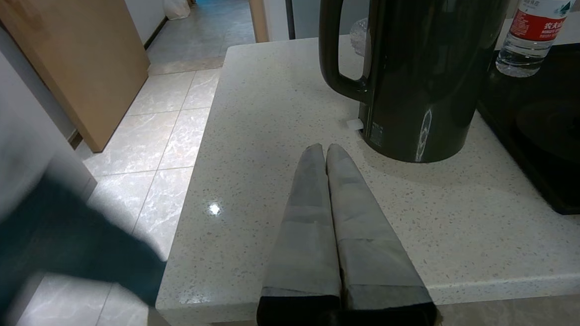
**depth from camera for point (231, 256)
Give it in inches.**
13.0 inches

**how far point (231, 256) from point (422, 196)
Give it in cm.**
22.2 centimetres

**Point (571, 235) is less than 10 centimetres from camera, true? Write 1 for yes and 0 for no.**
0

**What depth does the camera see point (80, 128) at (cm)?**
192.2 centimetres

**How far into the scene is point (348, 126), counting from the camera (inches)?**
19.1 inches

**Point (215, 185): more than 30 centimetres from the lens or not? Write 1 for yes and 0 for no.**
1

